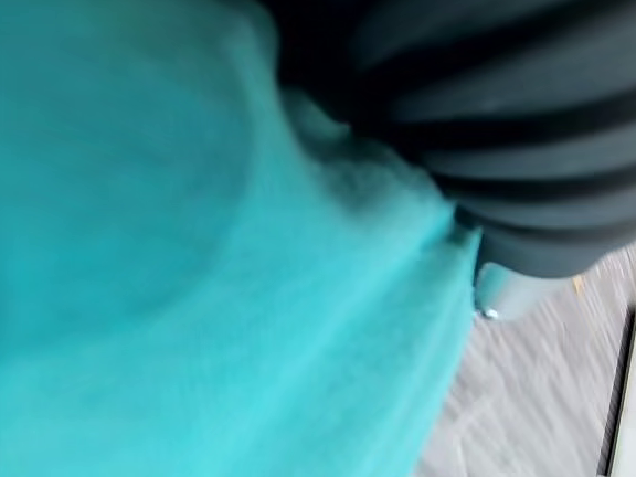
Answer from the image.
Q: need distance pixel (239, 379) to the teal fabric located at (180, 287)
(in m) A rough figure will do. Answer in a sentence.
A: The segment joining pixel (239, 379) and the teal fabric located at (180, 287) has a length of 0.02 metres.
Q: What's the camera depth reading for the teal fabric located at (180, 287)? (in m) A rough figure will do. Answer in a sentence.
A: From where the picture was taken, the teal fabric located at (180, 287) is about 0.06 metres away.
Q: How far away from the viewer does pixel (564, 163) sit? (in m) A rough figure will do. Tell me briefly.
A: Pixel (564, 163) sits 0.06 metres from the camera.
